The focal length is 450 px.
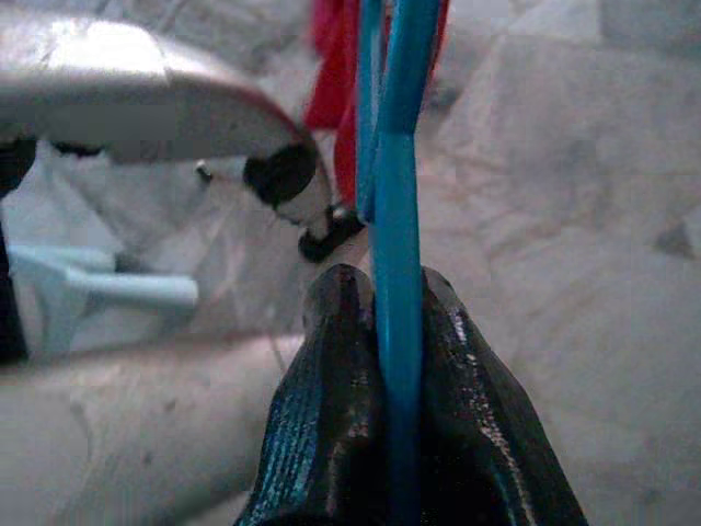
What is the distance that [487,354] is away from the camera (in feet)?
0.215

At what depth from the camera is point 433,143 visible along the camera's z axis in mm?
750

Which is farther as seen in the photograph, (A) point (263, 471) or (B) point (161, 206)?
(B) point (161, 206)

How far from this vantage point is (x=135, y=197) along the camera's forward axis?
3.090 ft

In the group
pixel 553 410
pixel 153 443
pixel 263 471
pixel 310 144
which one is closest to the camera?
pixel 263 471

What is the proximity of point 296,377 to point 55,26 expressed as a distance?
0.985 feet

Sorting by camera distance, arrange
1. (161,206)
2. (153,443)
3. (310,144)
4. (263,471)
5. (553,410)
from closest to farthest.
(263,471)
(153,443)
(310,144)
(553,410)
(161,206)

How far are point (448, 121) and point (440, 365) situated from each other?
2.454 ft

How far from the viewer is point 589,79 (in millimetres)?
695

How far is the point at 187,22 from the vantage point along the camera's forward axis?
0.965 m

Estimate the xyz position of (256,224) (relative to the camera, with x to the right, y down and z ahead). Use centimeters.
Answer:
(-18.1, -8.0, 84.5)

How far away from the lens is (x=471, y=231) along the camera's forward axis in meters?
0.708

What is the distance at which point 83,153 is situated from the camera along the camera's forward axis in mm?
304

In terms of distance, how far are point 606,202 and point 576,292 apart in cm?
14.2

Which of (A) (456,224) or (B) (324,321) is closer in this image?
(B) (324,321)

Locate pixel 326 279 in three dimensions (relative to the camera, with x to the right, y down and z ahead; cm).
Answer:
(-0.5, 0.3, 8.3)

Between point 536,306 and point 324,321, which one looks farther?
point 536,306

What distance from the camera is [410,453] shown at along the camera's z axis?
0.063 m

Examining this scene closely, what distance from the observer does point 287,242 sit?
32.21 inches

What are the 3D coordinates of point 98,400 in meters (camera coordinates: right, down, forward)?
(-0.105, 0.056, 0.183)

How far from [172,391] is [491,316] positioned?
1.860ft

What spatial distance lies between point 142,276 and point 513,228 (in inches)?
27.20

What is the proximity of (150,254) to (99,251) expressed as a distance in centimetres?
11.7
